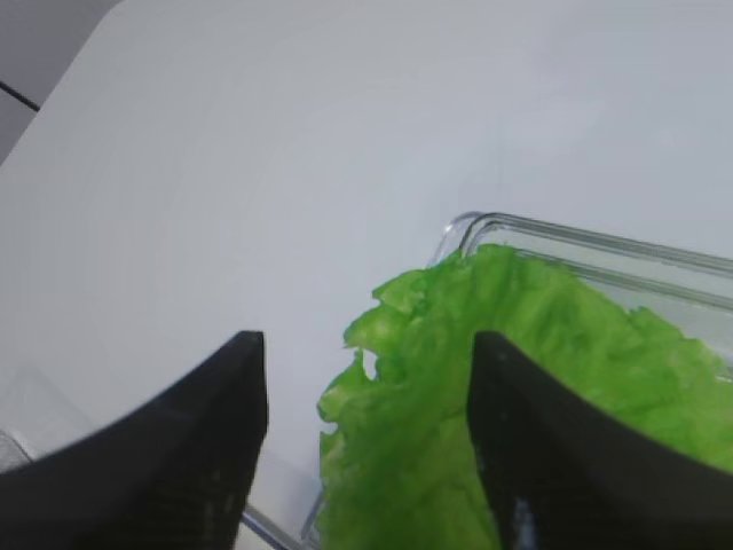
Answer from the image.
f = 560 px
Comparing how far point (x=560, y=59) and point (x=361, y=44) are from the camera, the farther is point (x=361, y=44).
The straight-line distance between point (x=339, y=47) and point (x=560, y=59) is 16.0cm.
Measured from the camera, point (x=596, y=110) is 25.9cm away.
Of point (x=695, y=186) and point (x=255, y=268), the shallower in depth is point (x=695, y=186).
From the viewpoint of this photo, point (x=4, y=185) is 56.4cm away.
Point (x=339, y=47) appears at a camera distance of 38.3cm.
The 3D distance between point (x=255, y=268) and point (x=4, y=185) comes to 39.0cm.
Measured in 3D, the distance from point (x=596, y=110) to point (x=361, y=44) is 17.4cm.
